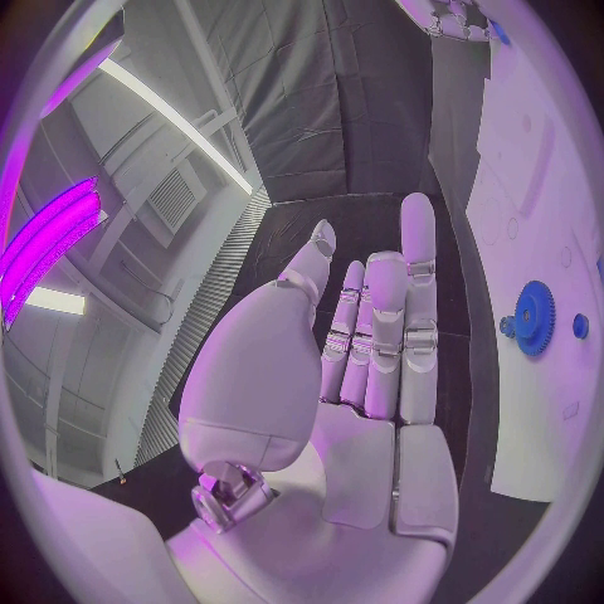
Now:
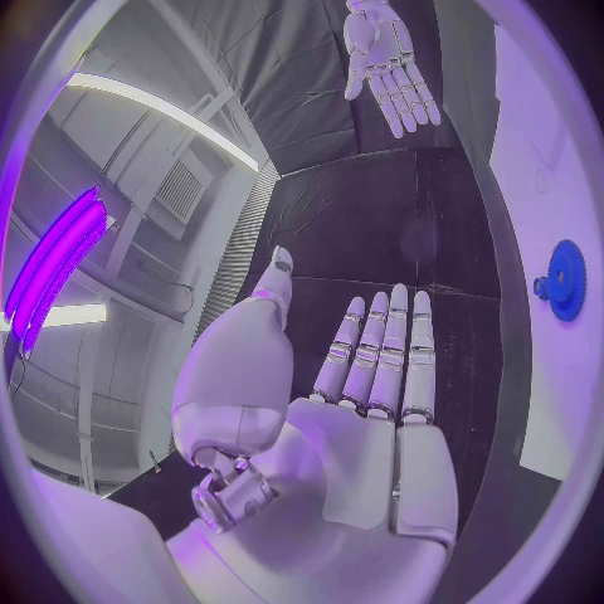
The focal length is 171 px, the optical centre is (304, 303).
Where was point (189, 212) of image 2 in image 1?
[179, 222]
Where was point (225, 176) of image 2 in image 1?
[219, 194]
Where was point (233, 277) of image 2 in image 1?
[215, 295]
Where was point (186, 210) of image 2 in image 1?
[176, 220]
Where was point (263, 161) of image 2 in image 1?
[257, 187]
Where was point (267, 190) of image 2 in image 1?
[257, 215]
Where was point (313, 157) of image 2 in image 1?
[305, 191]
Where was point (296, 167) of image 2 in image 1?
[288, 198]
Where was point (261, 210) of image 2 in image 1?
[249, 233]
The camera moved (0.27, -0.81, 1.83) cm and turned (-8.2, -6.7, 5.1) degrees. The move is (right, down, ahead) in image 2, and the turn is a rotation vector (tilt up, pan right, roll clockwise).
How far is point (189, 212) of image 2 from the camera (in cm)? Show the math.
In image 1: (179, 222)
Lens distortion: too large to triangulate
Estimated depth: about 176.9 cm
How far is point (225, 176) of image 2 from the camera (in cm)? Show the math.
In image 1: (219, 194)
Lens distortion: too large to triangulate
Estimated depth: about 199.5 cm
